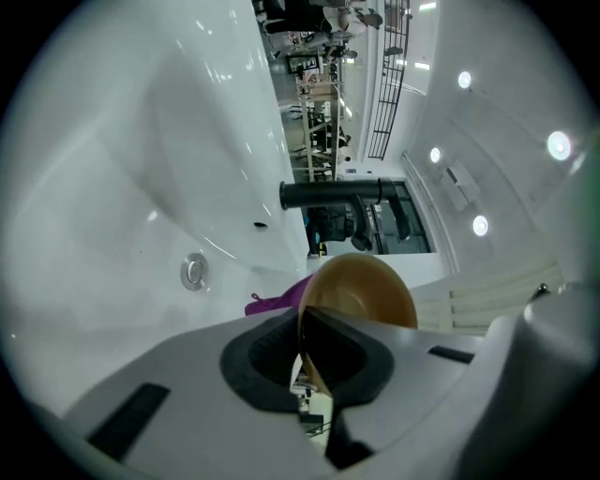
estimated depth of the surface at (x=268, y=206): 7.6 in
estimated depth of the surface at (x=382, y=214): 173.9 in
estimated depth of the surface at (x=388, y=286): 5.2 in
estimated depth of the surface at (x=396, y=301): 5.1 in
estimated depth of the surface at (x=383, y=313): 5.2 in
